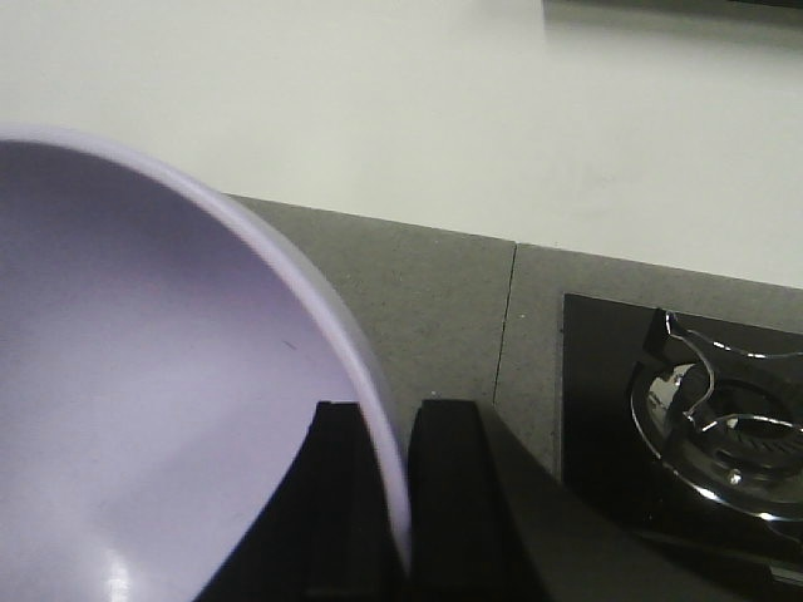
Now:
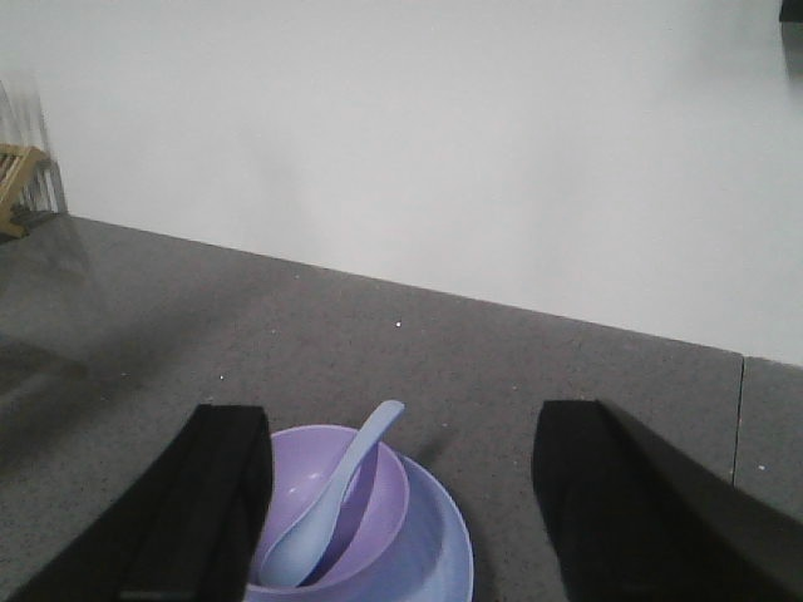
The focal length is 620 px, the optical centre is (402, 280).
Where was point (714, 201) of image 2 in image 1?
[493, 123]
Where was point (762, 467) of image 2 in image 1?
[523, 315]
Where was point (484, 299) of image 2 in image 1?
[320, 208]
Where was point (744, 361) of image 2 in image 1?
[516, 246]
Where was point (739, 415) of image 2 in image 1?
[510, 283]
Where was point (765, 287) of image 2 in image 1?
[529, 190]
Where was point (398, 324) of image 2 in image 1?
hidden
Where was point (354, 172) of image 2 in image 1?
[193, 93]
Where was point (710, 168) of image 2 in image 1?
[490, 97]
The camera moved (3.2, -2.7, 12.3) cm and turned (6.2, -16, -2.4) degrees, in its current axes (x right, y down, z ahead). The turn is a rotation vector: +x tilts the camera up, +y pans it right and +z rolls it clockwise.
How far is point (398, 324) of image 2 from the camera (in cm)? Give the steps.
Same point in image 1: hidden, so can't triangulate
Depth ≈ 69.0 cm
